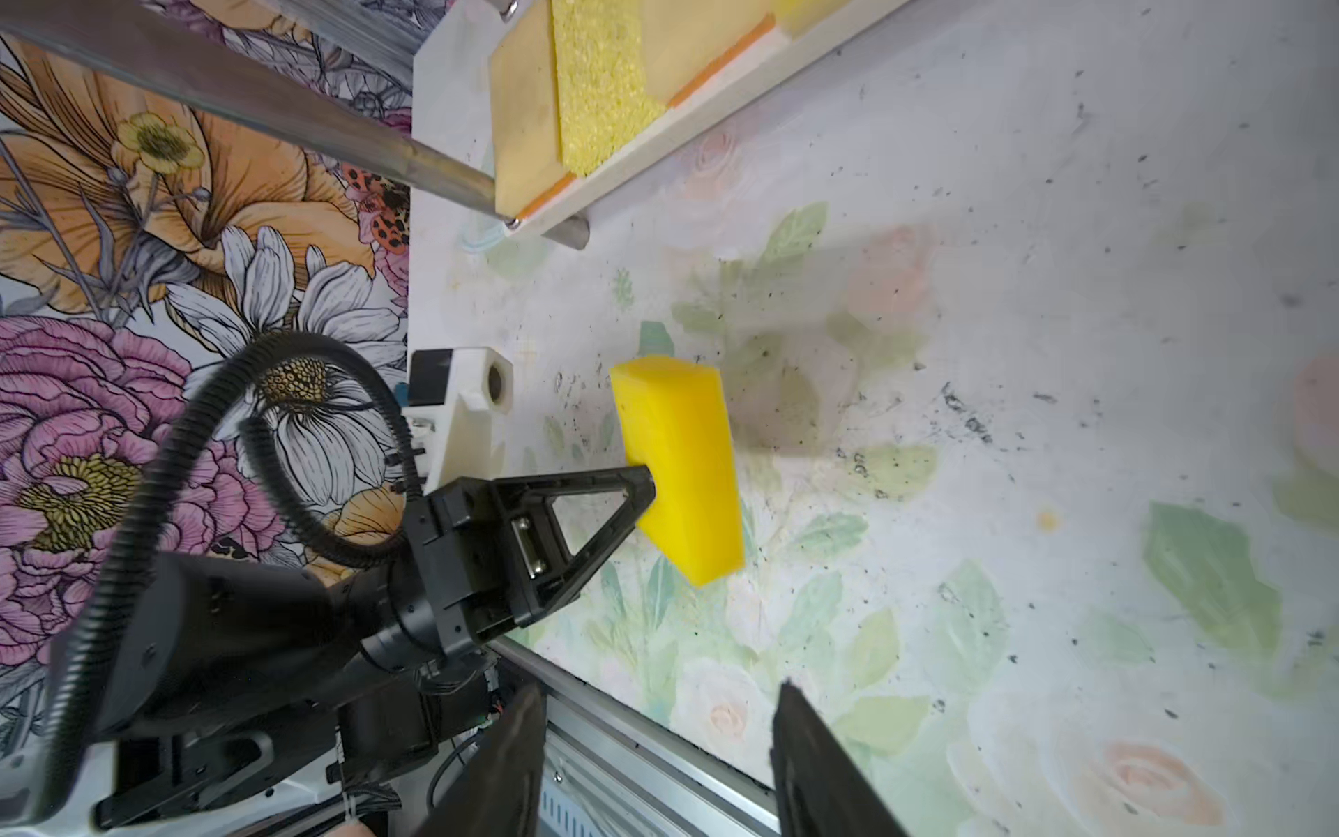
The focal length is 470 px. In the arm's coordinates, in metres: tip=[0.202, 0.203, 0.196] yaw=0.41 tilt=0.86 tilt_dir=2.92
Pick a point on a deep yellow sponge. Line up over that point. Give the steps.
Deep yellow sponge: pixel (667, 393)
Where the gripper would land: (917, 550)
Error right in the image ~ -0.070 m
Error up in the image ~ 0.068 m
Image right, in the arm's axes = (cos(yaw), sin(yaw)) = (cos(0.41), sin(0.41)) = (0.917, 0.399)
Image up, in the arm's axes = (-sin(yaw), cos(yaw)) = (-0.399, 0.917)
Move = error right * image right + error up * image up = -0.070 * (0.917, 0.399) + 0.068 * (-0.399, 0.917) = (-0.091, 0.034) m
Goal = tip + move = (0.202, 0.203) + (-0.091, 0.034) = (0.111, 0.237) m
Length of the move = sqrt((-0.091)**2 + 0.034**2) = 0.097 m
Lined up to begin with (within 0.02 m)? 0.097 >= 0.02, so no
